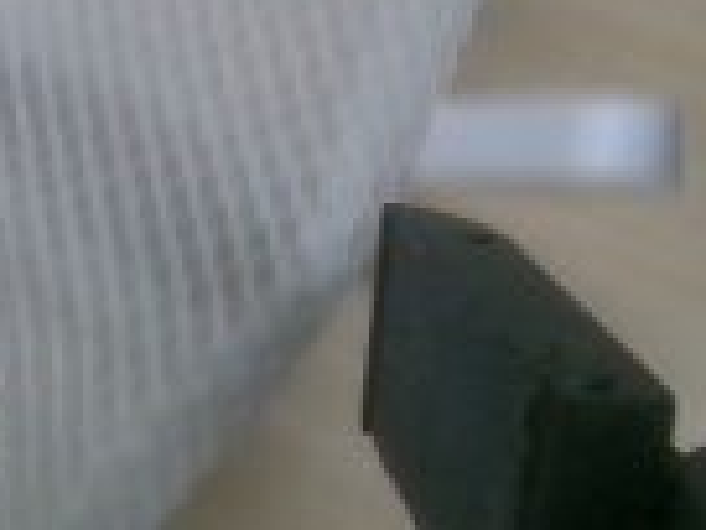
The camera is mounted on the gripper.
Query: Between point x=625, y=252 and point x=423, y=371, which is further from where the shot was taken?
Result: Point x=625, y=252
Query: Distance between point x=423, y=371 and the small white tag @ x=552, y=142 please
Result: 92 millimetres
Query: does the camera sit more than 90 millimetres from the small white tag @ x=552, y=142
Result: Yes
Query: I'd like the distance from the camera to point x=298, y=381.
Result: 166 millimetres
